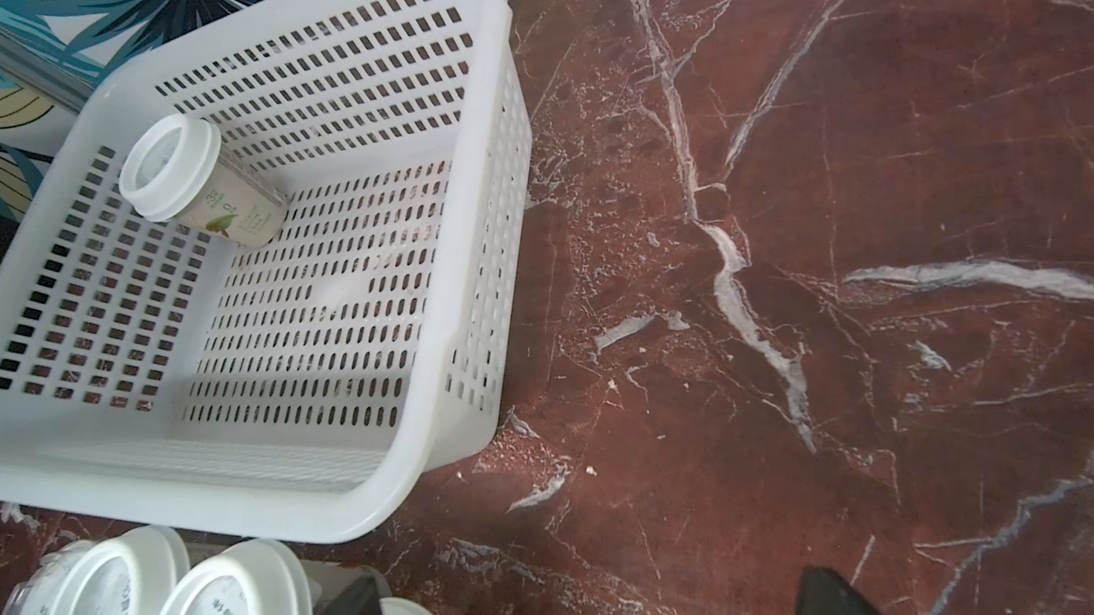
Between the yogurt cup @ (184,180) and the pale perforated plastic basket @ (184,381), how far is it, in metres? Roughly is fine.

0.14 m

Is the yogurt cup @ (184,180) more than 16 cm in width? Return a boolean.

false

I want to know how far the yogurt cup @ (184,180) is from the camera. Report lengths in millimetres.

323 mm

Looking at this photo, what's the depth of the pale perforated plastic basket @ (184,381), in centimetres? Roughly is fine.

37 cm

